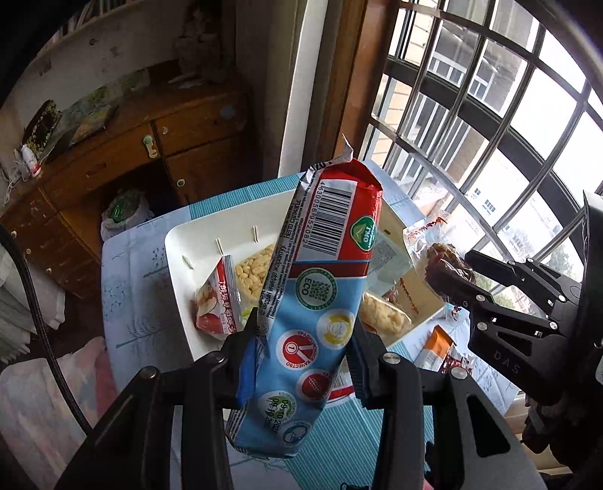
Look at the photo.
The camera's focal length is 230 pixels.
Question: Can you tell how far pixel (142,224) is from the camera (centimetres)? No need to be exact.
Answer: Approximately 37 centimetres.

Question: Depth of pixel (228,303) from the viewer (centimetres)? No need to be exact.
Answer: Approximately 24 centimetres.

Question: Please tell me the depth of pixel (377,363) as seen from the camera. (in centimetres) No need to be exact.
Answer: Approximately 8 centimetres.

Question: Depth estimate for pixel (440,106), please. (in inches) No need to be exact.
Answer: Approximately 15 inches.

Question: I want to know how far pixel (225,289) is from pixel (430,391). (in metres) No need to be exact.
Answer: Approximately 0.22 metres.

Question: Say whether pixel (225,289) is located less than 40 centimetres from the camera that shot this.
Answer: Yes.

